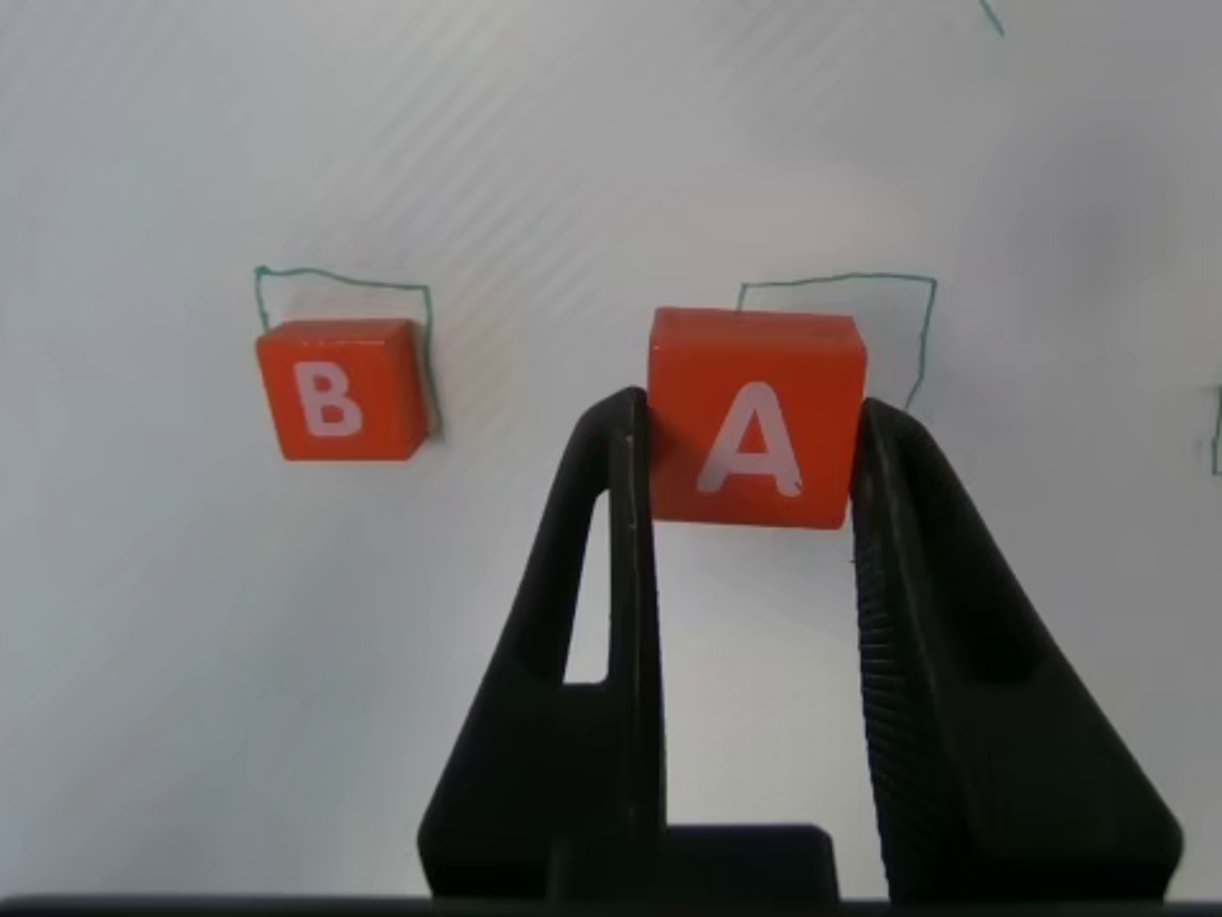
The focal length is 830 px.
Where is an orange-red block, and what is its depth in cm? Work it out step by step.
Location: (337, 365)
Edges: (267, 394), (420, 387)
Apparent span = √((420 - 267)² + (394 - 387)²) = 153 px
True span ≈ 3.2 cm
Depth = focal length · true span / apparent span = 830 · 3.2 / 153 = 17.4 cm
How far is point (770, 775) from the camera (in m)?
0.238
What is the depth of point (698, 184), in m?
0.171
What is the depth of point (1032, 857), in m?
0.063
